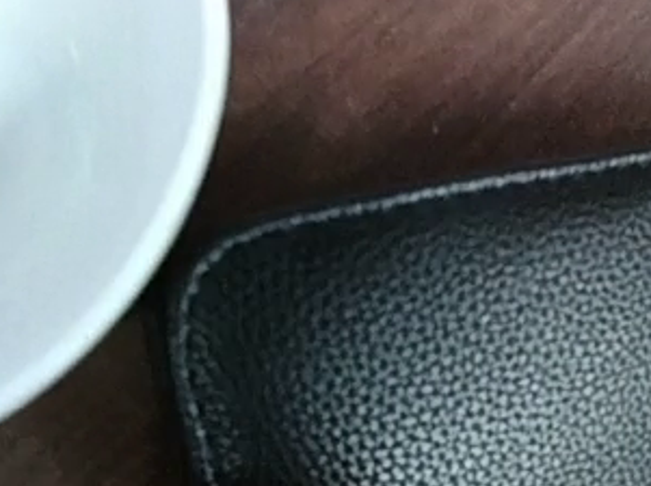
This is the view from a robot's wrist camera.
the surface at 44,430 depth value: 0.134 m
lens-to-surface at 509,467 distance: 0.118 m
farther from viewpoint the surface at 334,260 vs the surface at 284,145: The surface at 284,145
